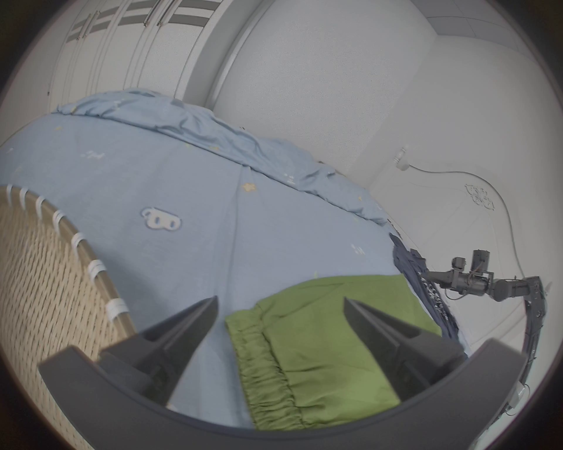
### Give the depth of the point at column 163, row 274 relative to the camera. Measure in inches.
4.5 inches

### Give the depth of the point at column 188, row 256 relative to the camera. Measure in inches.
5.6 inches

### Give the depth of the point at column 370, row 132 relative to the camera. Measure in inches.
53.2 inches

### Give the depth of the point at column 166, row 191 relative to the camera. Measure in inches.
7.3 inches

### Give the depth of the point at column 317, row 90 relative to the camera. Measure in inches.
41.6 inches

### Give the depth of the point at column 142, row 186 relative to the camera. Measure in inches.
6.6 inches

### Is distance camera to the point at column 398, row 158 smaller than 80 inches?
yes

